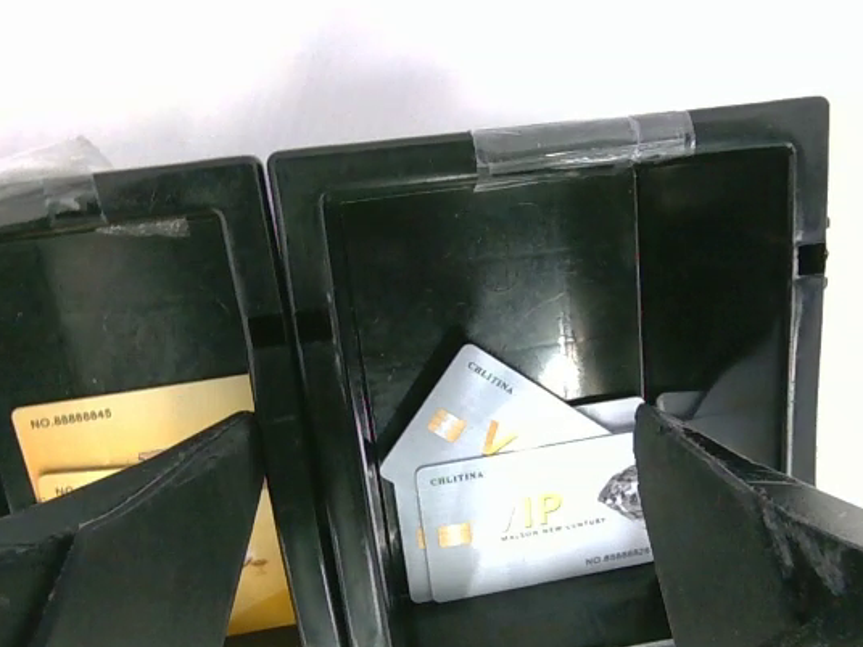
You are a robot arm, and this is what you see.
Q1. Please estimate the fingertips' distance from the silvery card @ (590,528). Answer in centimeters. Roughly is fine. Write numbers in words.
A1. Nine centimetres

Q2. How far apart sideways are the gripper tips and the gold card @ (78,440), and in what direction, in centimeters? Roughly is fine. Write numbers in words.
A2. Eleven centimetres left

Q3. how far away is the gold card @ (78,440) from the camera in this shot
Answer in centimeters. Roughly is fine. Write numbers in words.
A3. Nineteen centimetres

